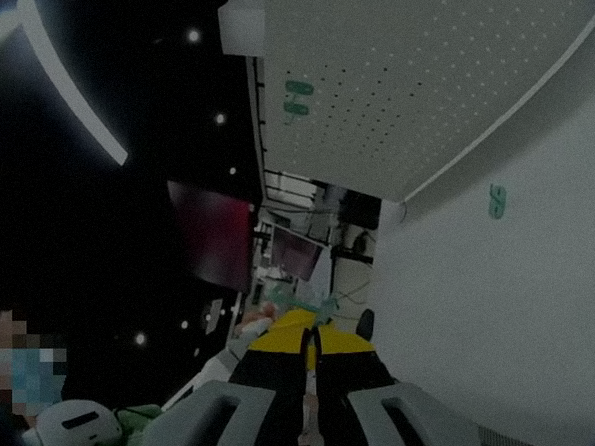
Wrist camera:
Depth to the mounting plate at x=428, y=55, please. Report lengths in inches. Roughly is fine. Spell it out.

eight inches

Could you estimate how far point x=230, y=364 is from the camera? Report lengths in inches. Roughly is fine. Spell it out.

eight inches

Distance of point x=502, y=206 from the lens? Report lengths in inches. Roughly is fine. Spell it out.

nine inches

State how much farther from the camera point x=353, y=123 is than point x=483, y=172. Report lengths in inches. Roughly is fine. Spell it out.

four inches

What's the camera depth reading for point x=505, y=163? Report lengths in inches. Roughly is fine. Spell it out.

nine inches

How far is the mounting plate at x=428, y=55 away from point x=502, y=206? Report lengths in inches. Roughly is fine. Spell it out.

nine inches

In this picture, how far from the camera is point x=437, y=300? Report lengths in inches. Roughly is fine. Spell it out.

thirteen inches

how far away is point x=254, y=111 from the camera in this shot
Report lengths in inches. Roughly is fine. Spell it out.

one hundred sixty-six inches

